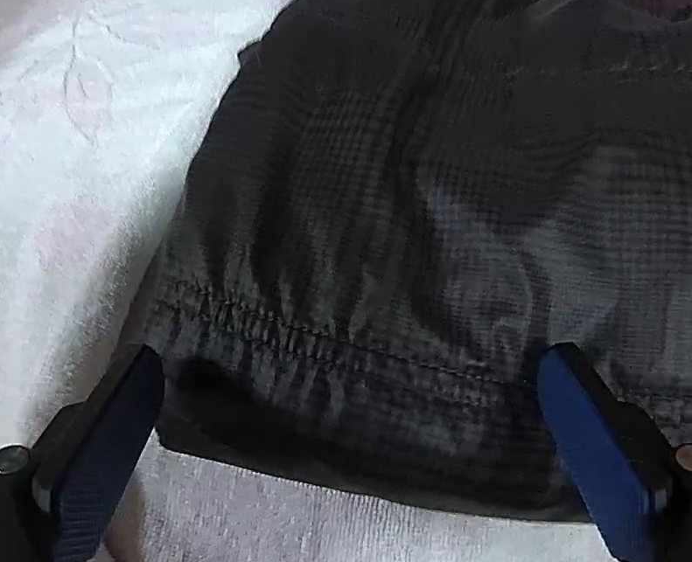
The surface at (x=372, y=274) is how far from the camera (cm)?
12.8 centimeters.
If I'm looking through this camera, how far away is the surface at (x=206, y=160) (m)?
0.151 meters.
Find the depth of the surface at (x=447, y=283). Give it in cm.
12.6 centimeters.
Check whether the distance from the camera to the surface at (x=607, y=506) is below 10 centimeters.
Yes.
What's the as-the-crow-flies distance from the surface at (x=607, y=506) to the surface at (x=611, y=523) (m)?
0.003 meters.
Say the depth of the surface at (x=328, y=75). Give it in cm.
16.4 centimeters.
